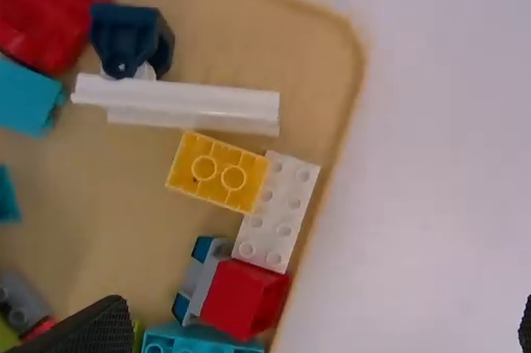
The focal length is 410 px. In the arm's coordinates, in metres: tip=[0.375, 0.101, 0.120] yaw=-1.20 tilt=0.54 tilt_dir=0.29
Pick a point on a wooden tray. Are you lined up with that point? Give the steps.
Wooden tray: at (308, 61)
Where the gripper would land: (315, 247)
Gap right in the image ≈ -0.004 m
Gap up in the image ≈ 0.111 m
Image right, in the arm's axes = (cos(yaw), sin(yaw)) = (cos(-1.20), sin(-1.20)) = (0.362, -0.932)
Image up, in the arm's axes = (-sin(yaw), cos(yaw)) = (0.932, 0.362)
Move = gap right × image right + gap up × image up = -0.004 × (0.362, -0.932) + 0.111 × (0.932, 0.362) = (0.102, 0.044) m
Goal = tip + move = (0.375, 0.101) + (0.102, 0.044) = (0.477, 0.145) m
Length of the move = √(0.102² + 0.044²) = 0.111 m
Lined up (within 0.02 m)? 0.111 ≥ 0.02, so no
